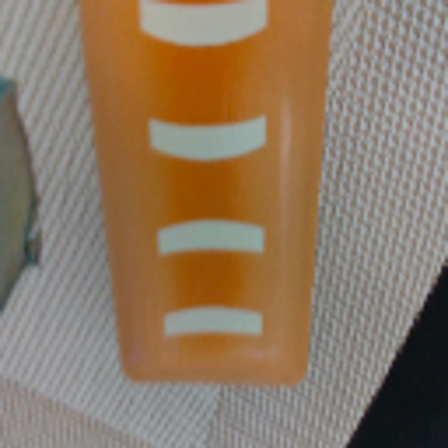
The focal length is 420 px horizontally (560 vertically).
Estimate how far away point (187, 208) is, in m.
0.078
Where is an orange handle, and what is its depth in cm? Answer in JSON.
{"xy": [208, 117], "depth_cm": 7.3}
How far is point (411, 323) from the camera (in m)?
0.112
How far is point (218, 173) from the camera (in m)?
0.076
